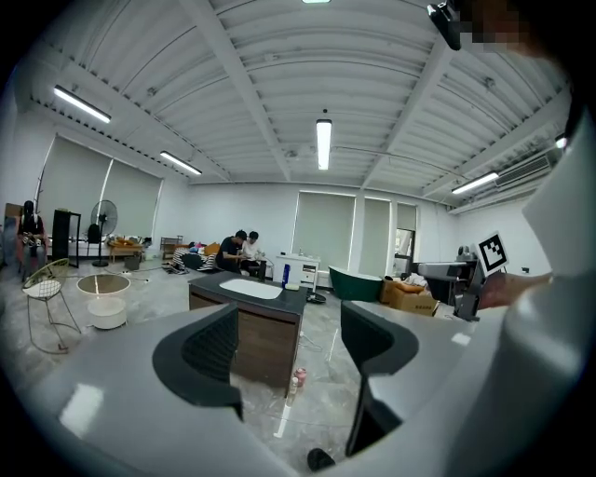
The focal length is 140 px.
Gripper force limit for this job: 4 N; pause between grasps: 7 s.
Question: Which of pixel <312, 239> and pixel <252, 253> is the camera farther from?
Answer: pixel <312, 239>

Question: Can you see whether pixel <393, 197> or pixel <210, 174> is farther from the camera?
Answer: pixel <210, 174>

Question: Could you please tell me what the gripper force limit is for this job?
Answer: The gripper force limit for this job is 4 N.

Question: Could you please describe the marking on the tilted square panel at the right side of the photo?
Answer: A black-and-white, blocky square code

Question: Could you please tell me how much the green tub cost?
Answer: I can't tell its price from the photo.

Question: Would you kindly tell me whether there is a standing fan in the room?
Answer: Yes, there is.

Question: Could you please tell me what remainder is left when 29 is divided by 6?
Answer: The remainder is 5.

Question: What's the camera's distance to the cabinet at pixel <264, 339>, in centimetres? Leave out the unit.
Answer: 74

